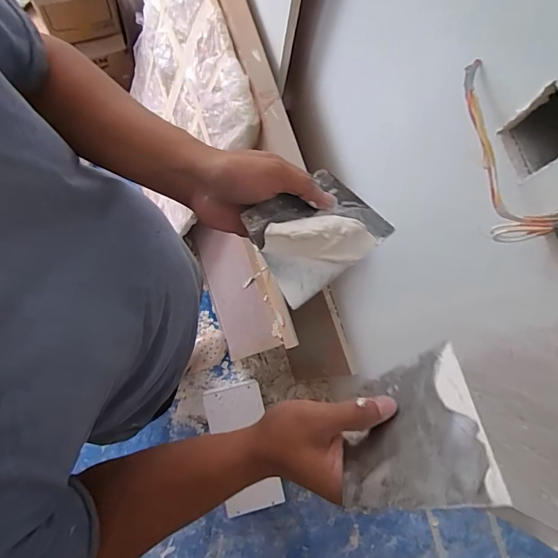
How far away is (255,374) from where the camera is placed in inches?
58.31

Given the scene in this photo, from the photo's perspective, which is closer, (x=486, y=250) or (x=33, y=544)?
(x=33, y=544)

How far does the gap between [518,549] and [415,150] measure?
4.897 feet

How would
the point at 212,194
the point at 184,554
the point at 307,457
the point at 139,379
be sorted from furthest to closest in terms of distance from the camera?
the point at 184,554 → the point at 139,379 → the point at 212,194 → the point at 307,457

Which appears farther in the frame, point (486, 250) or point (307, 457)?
point (486, 250)

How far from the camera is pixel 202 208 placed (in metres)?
0.39

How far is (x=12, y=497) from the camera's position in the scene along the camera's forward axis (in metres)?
0.22

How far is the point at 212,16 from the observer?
0.85m

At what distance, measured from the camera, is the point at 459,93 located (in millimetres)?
697

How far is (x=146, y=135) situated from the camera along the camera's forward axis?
0.38m

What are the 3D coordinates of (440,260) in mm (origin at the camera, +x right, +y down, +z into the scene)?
(344, -40, 888)

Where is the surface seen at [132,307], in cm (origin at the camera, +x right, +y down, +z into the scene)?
(-14.5, 2.8, 40.0)

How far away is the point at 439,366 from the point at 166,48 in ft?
3.47

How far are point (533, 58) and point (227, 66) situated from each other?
1.809 feet

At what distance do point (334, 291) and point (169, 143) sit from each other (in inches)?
32.25

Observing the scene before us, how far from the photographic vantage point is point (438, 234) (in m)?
0.88

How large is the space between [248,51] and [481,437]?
2.727 ft

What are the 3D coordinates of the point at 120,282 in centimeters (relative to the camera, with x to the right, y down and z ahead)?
(-15.3, 0.3, 38.9)

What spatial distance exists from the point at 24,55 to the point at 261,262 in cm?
73.7

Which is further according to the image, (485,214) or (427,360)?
(485,214)

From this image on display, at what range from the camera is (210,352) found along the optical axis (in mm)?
1459

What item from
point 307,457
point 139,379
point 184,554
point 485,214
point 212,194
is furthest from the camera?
point 184,554

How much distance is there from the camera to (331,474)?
297 millimetres
